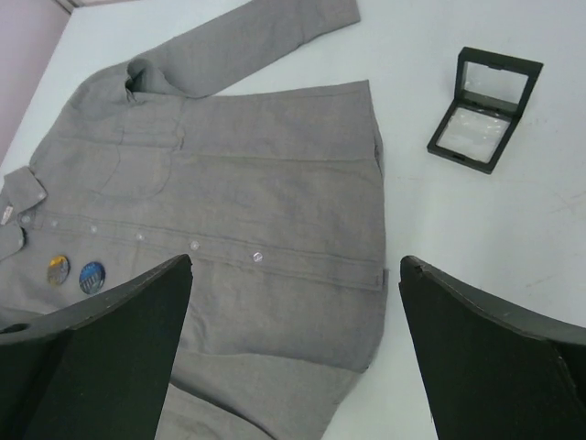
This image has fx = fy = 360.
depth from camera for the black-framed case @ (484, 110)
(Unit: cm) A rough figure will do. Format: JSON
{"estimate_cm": 37}
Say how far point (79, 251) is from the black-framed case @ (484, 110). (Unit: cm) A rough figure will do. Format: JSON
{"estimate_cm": 54}
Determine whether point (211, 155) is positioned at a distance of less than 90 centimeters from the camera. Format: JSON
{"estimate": true}
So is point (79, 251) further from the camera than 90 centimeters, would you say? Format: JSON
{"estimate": false}
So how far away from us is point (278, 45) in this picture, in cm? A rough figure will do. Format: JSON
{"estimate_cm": 50}
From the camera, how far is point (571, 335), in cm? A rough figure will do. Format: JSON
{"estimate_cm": 7}
